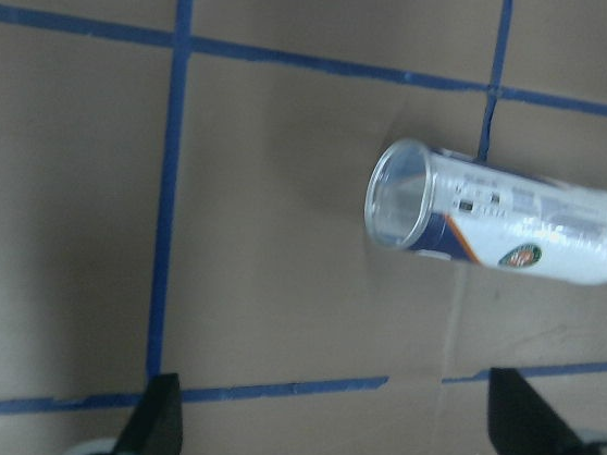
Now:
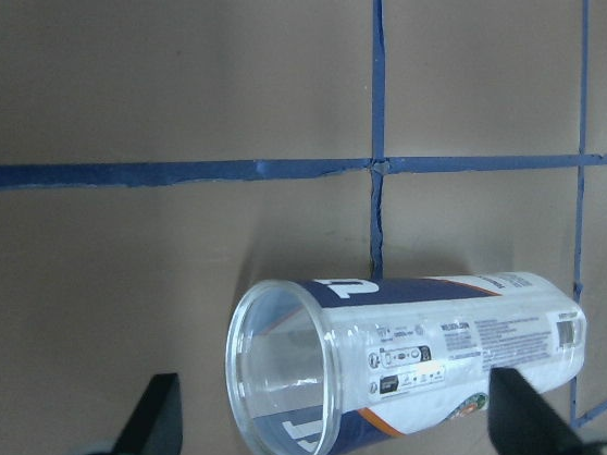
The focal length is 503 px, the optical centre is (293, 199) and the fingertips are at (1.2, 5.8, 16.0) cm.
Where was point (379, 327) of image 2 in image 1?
[466, 173]
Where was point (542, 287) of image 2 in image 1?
out of view
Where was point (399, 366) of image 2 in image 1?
[475, 197]
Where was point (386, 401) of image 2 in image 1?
[462, 216]
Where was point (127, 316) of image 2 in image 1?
[316, 151]
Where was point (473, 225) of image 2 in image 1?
[571, 153]
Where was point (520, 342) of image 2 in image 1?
[576, 221]
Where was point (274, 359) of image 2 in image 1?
[398, 199]
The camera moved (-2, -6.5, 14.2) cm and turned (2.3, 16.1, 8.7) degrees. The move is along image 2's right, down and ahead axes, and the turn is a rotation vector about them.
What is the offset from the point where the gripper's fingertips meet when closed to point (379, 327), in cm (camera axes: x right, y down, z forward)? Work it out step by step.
Match in image 1: (466, 173)
Lens distortion: small
Without the rotation = (466, 173) rotated by (-2.3, -16.1, -8.7) degrees = (315, 180)
Shift in y = 180 − 327 = -147 px
Pixels from centre = 180 − 199 = -19 px
Depth = (focal length × move down − pixels from centre × move ahead) / shift = (503 × (-6.5) − (-19) × 14.2) / (-147) = (-3269.5 − (-269.8)) / (-147) = -2999.7 / (-147) = 20.4 cm
Right of the camera = (x − centre x) × depth / focal length = (379 − 293) × 20.4 / 503 = 3.5 cm
Down from the camera = (y − centre y) × depth / focal length = (327 − 199) × 20.4 / 503 = 5.2 cm
Offset = (right, down, depth) − fingertips = (3.5, 5.2, 20.4) − (1.2, 5.8, 16.0) = (2.3, -0.6, 4.4) cm
Between the fingers? no
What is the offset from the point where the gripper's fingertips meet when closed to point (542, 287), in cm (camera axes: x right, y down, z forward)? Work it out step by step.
Match in image 1: out of view, so can't triangulate
Depth ≈ 29.3 cm
Right of the camera = (x − centre x) × depth / focal length = (542 − 293) × 29.3 / 503 = 14.5 cm
Down from the camera = (y − centre y) × depth / focal length = (287 − 199) × 29.3 / 503 = 5.1 cm
Offset = (right, down, depth) − fingertips = (14.5, 5.1, 29.3) − (1.2, 5.8, 16.0) = (13.3, -0.7, 13.3) cm
Between the fingers? no
